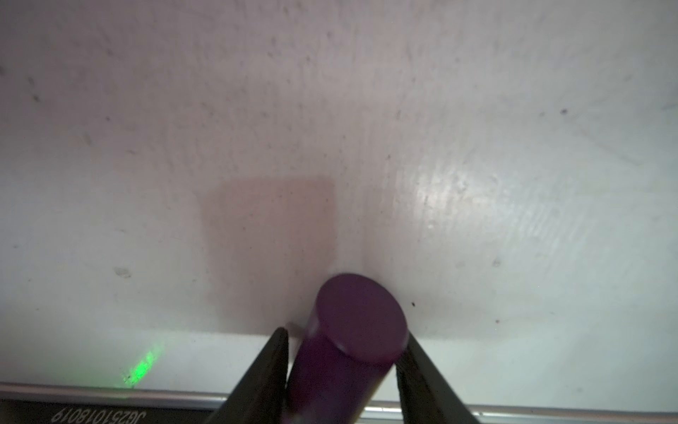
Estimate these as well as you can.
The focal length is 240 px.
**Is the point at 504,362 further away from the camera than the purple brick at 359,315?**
yes

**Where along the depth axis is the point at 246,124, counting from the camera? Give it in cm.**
6.5cm

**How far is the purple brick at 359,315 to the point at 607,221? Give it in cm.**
8.5cm

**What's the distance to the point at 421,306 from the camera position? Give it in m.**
0.094m

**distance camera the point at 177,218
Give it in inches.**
3.1in

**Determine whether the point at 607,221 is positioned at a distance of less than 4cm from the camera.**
no

